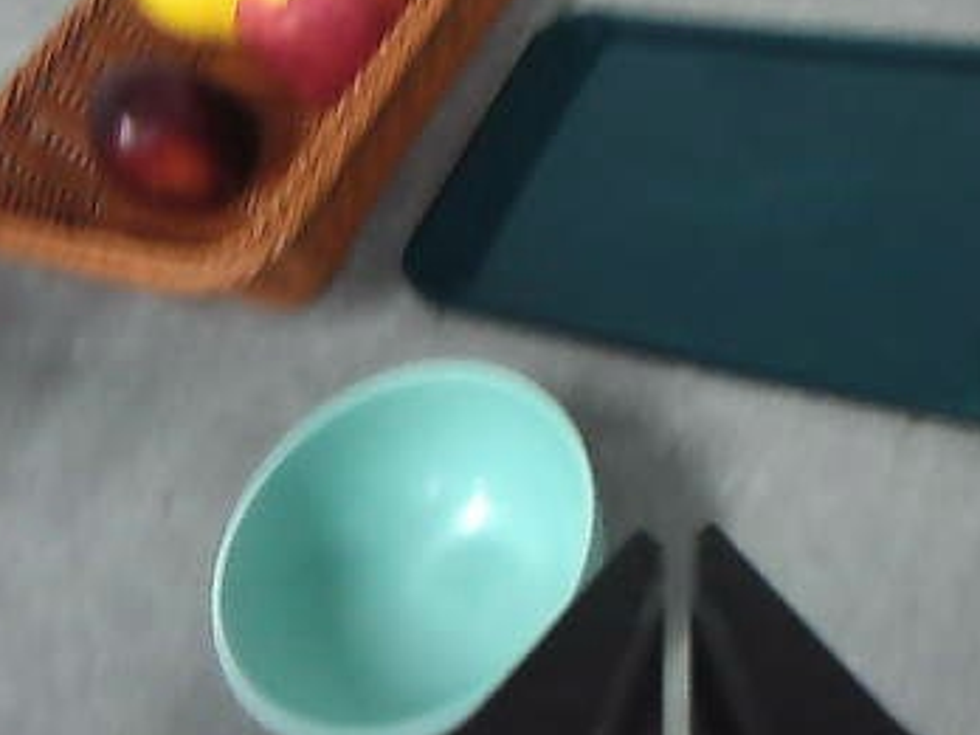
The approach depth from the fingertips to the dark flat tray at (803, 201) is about 34.7 centimeters.
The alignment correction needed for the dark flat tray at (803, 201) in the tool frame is 5.0 centimeters to the right and 7.7 centimeters down.
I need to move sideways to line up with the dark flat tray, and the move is 5.0 centimeters to the right.
